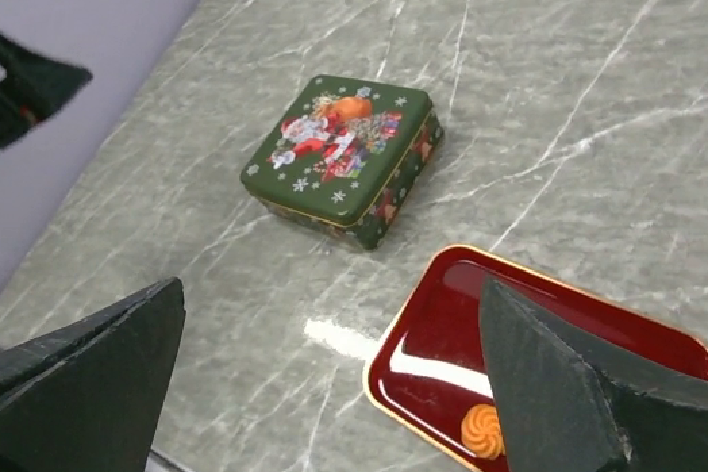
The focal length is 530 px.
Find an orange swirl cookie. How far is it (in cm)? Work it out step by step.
Position in the image: (481, 432)
Endpoints: (474, 406), (486, 458)
Span in pixels = sqrt((486 - 474)**2 + (458 - 406)**2) = 53 px
Actual span ~ 4.0 cm
Depth = focal length * actual span / span in pixels = 530 * 4.0 / 53 = 40.0 cm
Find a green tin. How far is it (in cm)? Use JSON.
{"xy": [343, 156], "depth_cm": 55.1}
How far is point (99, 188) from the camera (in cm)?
82.2
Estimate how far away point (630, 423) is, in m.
0.07
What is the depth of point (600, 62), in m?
0.56
